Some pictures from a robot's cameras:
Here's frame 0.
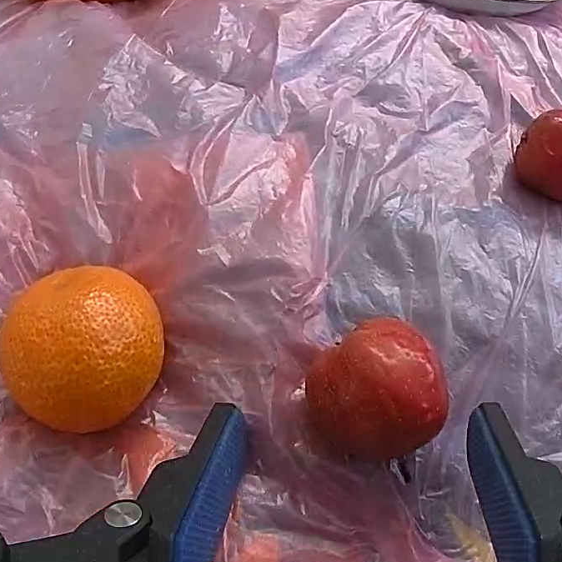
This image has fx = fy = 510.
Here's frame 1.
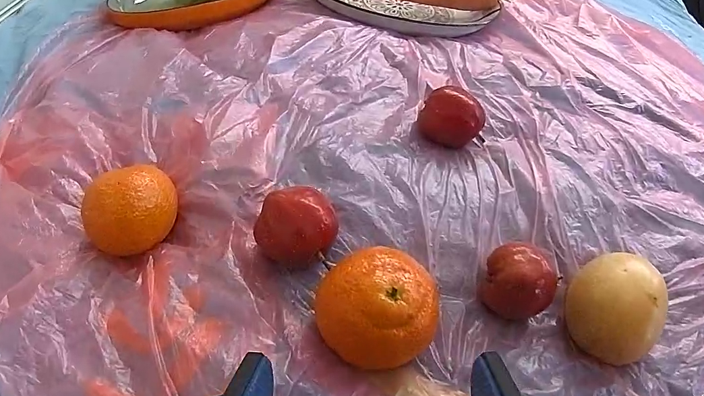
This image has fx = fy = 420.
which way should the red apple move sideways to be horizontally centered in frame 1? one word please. left
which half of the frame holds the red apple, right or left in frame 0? right
